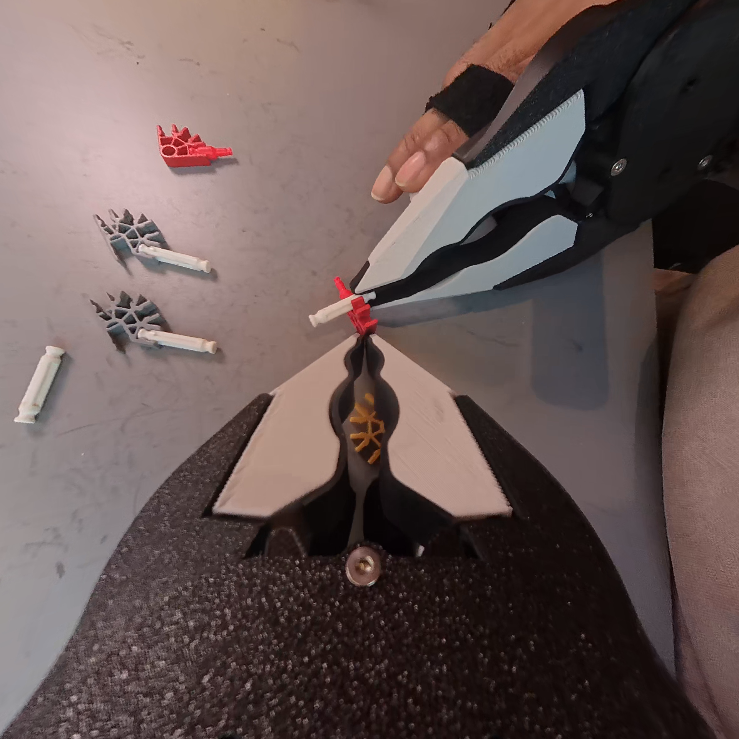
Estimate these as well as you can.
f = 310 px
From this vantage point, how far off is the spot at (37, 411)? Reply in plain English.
Roughly 0.131 meters.
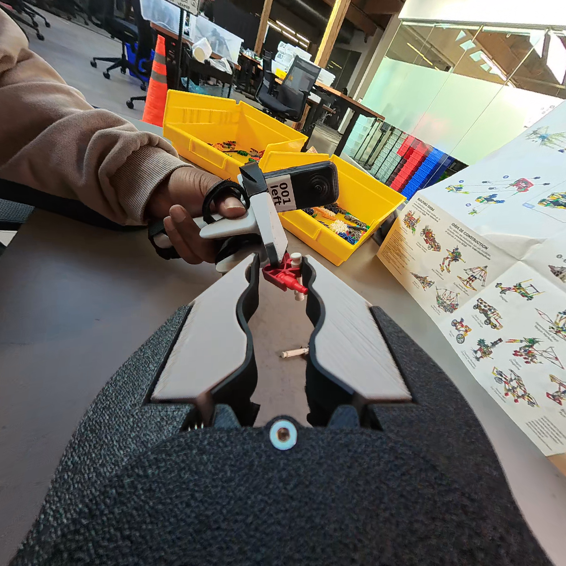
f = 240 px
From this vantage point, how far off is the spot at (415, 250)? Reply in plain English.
Roughly 0.425 meters.
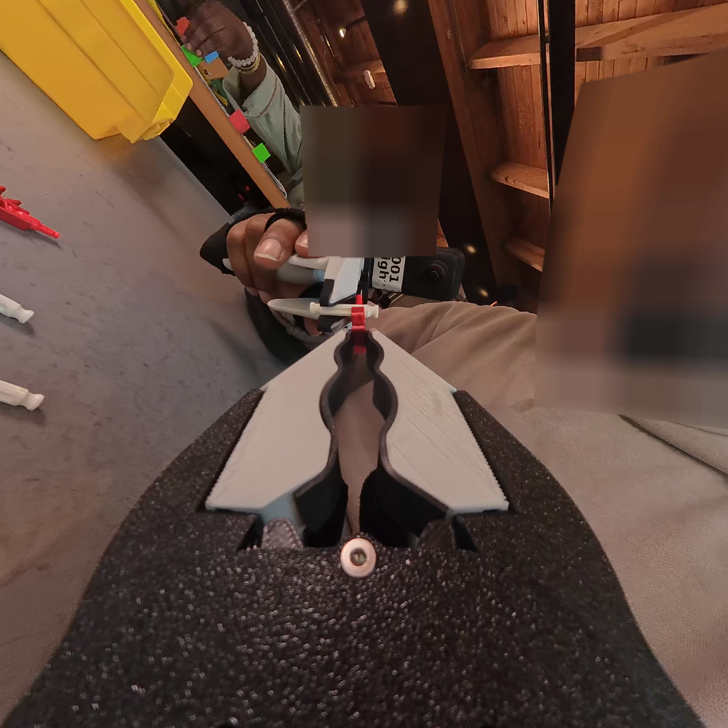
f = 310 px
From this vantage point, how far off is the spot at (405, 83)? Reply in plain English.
Roughly 3.359 meters.
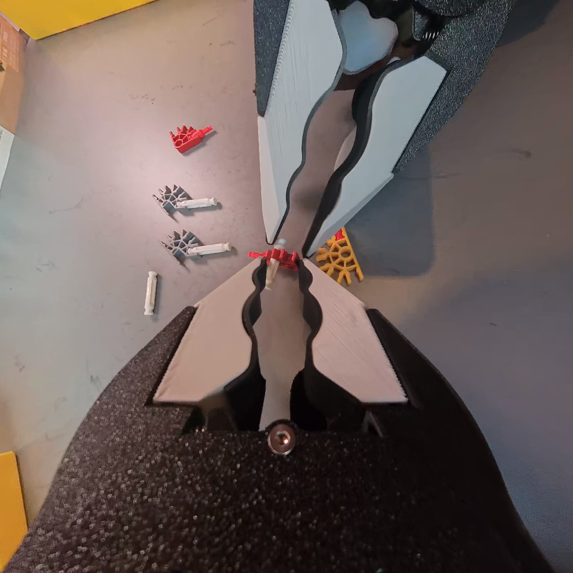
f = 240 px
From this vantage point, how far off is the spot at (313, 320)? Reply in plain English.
Roughly 0.107 meters.
